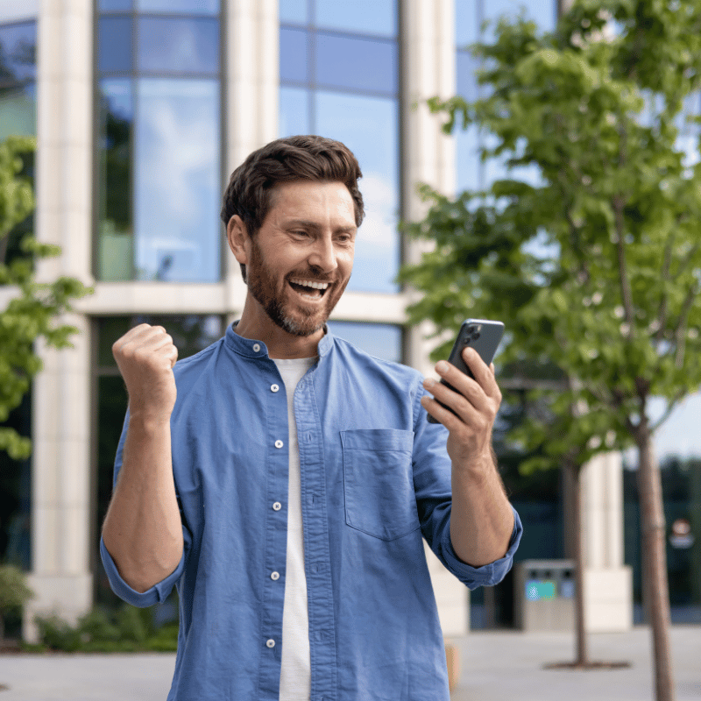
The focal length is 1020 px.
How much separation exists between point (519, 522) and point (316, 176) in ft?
2.61

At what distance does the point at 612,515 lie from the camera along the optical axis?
1750cm

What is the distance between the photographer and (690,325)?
8414mm

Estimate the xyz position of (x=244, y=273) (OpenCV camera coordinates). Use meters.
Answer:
(-0.23, -0.17, 2.23)

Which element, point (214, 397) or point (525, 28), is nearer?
point (214, 397)

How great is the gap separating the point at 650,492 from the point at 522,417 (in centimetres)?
895

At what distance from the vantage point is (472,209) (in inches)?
366

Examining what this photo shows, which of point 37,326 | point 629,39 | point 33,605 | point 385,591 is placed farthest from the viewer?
point 33,605

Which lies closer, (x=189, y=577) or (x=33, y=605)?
(x=189, y=577)

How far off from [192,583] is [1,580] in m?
13.7

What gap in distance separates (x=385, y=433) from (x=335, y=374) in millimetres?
176

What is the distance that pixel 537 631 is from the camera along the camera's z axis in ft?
56.2

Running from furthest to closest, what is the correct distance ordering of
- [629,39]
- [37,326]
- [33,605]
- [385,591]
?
[33,605], [37,326], [629,39], [385,591]

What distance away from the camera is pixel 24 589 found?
48.2 feet

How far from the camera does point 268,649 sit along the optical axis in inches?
75.4

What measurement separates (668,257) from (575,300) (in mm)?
911

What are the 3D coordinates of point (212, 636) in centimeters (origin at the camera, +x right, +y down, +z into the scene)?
(-26, 54, 193)

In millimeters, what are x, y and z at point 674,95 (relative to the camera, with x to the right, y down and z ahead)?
(2573, -2023, 8086)

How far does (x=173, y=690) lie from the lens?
6.51 feet

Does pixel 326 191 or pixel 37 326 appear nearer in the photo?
pixel 326 191

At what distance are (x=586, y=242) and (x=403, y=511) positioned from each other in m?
6.53

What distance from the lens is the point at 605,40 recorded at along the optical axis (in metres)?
7.97

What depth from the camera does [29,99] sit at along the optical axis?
53.7 ft
